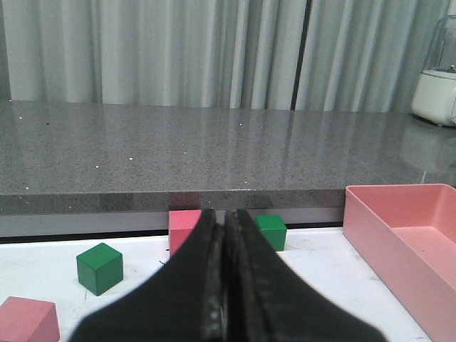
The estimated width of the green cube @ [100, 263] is 0.07m.
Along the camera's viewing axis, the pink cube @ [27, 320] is 0.40m out.
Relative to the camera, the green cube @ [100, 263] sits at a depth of 0.51m.
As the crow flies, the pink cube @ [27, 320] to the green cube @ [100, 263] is 0.12m.
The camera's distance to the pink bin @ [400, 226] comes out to 0.75m.
